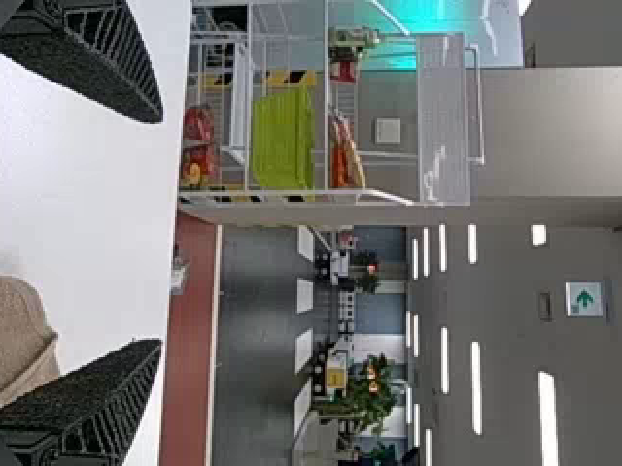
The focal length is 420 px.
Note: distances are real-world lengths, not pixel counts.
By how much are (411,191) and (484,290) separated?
419.5 centimetres

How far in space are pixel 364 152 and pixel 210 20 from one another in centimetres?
96.4

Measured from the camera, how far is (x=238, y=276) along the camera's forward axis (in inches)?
142.19

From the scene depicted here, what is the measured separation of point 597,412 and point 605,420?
0.109 metres

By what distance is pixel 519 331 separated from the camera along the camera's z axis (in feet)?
14.345

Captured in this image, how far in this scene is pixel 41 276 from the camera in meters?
0.327

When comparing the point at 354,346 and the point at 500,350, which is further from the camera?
the point at 354,346

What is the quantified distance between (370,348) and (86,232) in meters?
9.641

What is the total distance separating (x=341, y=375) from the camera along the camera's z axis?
330.87 inches

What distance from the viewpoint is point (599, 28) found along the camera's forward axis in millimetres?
2892

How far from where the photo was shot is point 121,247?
0.431 m

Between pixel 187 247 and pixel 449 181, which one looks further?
pixel 187 247

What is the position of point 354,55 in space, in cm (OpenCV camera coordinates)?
(16.6, -67.2, 157.7)

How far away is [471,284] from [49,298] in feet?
22.032

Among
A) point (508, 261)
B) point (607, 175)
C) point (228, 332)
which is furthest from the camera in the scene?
point (508, 261)

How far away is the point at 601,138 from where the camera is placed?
1973 millimetres

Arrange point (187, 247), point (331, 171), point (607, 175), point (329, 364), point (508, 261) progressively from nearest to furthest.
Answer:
point (331, 171), point (607, 175), point (187, 247), point (508, 261), point (329, 364)

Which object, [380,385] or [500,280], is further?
[380,385]

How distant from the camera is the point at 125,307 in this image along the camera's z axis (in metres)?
0.436

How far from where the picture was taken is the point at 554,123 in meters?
2.015

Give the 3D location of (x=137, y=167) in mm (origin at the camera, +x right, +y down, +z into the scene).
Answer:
(-185, -70, 457)

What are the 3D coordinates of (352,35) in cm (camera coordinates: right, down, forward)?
(15.2, -71.6, 151.4)

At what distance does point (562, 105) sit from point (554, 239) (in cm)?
189.8
